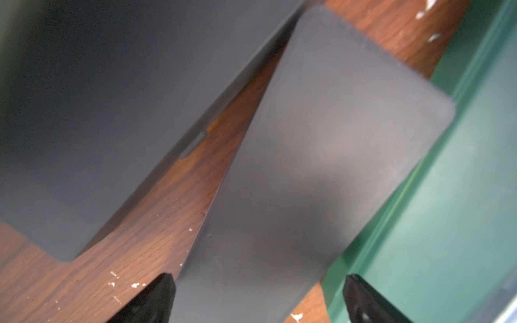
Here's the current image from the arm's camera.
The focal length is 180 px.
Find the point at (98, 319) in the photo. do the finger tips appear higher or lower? Higher.
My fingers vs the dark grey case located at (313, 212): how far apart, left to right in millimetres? Right by 25 mm.
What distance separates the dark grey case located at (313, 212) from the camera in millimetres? About 82 mm.
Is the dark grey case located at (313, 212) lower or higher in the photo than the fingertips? Higher.
